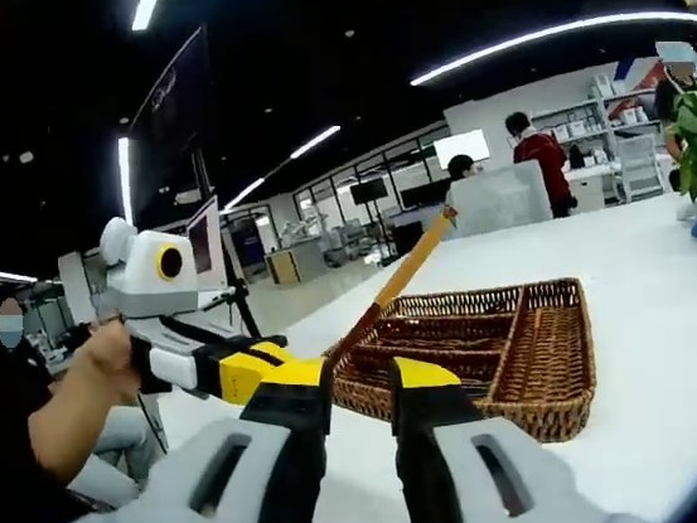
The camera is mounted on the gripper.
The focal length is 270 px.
Of the point at <145, 258> and the point at <179, 130>, which lies nearer to the camera? Format: JSON
Answer:
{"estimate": "point at <145, 258>"}
Of the point at <518, 149> and the point at <333, 237>, which lies nearer to the camera? Format: JSON
Answer:
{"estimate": "point at <518, 149>"}
Of the point at <363, 371> and the point at <397, 146>, which lies nearer to the camera? Format: JSON
Answer:
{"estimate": "point at <363, 371>"}
Camera-to-point at <154, 216> range (m)? Format: JSON
Answer:
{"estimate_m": 4.77}
